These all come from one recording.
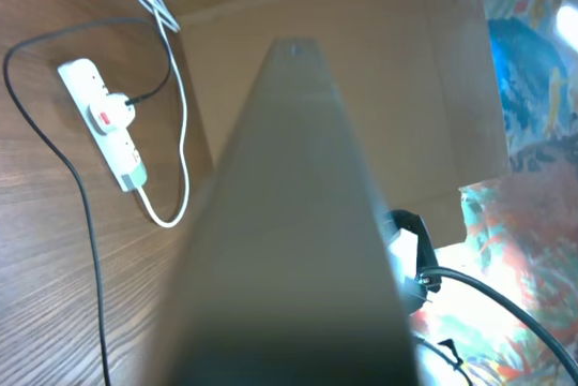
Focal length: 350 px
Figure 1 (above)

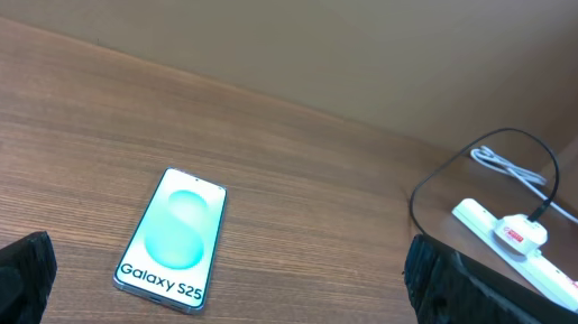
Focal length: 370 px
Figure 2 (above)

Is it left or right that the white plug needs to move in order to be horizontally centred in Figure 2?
left
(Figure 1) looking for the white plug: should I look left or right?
left
